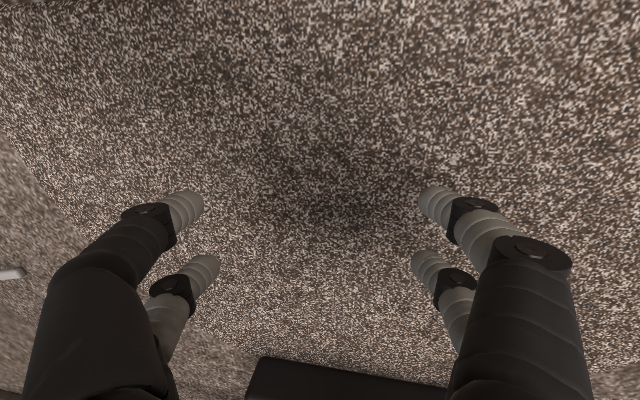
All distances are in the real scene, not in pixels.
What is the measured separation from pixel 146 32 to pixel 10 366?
62.5cm

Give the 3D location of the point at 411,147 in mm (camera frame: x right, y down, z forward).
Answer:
(60, -34, 171)

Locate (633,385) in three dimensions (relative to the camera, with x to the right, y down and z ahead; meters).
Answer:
(0.268, 0.159, 0.223)

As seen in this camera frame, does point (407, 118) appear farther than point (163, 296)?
Yes

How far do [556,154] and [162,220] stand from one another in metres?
0.214

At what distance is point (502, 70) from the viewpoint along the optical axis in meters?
0.145

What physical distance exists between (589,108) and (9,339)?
72.0 centimetres

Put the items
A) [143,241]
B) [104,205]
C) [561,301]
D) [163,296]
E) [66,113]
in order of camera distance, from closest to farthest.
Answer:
1. [561,301]
2. [143,241]
3. [163,296]
4. [66,113]
5. [104,205]

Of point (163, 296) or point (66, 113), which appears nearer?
point (163, 296)

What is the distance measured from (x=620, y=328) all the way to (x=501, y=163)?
17.3 centimetres

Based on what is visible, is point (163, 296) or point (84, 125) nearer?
point (163, 296)

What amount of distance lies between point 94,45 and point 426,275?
10.11 inches

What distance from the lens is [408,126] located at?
0.166m

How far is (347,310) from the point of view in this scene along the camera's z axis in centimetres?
24.5

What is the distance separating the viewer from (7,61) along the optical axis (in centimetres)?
19.6

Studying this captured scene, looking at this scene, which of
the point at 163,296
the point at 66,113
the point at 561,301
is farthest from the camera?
the point at 66,113

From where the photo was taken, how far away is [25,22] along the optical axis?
181 millimetres

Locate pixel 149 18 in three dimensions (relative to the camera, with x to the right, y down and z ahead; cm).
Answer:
(-10.8, -11.5, 16.5)

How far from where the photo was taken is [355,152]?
0.179m

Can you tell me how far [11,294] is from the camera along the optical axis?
1.111 ft

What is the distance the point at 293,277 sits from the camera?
0.783ft

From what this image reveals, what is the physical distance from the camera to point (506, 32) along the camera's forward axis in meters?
0.137

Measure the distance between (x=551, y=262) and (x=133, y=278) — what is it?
114 millimetres
